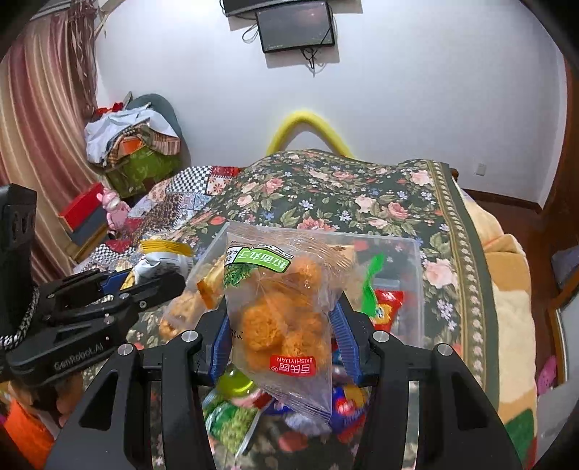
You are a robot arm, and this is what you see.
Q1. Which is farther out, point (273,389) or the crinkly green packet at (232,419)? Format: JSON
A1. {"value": "crinkly green packet at (232,419)"}

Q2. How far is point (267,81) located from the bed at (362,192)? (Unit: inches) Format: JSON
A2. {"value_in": 41.9}

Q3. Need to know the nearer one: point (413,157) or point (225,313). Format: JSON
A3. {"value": "point (225,313)"}

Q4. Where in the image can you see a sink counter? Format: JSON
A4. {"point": null}

